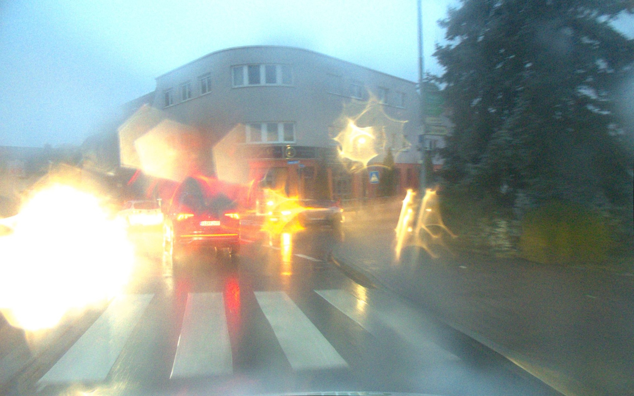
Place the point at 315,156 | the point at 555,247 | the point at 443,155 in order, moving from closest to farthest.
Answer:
the point at 555,247
the point at 443,155
the point at 315,156

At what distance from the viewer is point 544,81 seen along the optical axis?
12.7 meters

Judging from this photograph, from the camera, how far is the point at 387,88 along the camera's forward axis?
44286 millimetres

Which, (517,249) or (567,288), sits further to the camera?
(517,249)

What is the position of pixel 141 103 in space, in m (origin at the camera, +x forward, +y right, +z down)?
(48.29, -16.37, -7.89)

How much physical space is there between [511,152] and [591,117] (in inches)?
200

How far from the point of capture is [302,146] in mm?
32004

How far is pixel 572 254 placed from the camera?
10.2 meters

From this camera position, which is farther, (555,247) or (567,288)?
(555,247)

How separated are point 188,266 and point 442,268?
6210mm

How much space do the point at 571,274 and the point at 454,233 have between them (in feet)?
25.1

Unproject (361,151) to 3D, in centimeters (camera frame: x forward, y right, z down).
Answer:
(4044, 299, -311)

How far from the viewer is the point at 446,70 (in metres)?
16.7

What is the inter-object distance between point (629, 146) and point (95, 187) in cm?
5807

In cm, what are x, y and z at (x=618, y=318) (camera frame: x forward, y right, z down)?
(628, 349, 139)

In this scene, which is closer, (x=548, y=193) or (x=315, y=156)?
(x=548, y=193)

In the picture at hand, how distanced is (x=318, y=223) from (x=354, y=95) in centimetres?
1637

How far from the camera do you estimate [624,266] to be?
9.48 meters

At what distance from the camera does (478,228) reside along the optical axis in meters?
15.5

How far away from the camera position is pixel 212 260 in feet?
43.3

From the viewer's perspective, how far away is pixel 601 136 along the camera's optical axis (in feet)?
46.4

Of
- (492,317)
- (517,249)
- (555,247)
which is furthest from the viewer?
(517,249)

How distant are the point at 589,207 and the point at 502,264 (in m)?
3.62
